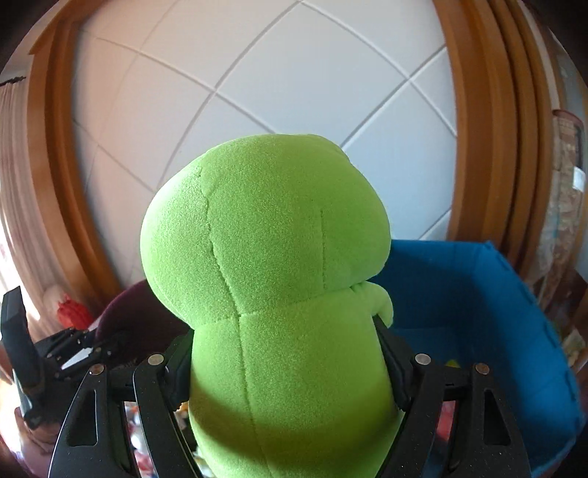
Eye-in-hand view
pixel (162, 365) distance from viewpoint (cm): 6.9
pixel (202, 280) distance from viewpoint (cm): 7.7
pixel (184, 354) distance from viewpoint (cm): 7.8
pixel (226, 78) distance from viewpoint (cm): 61.1
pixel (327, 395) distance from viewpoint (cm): 6.2
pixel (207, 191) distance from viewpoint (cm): 7.7
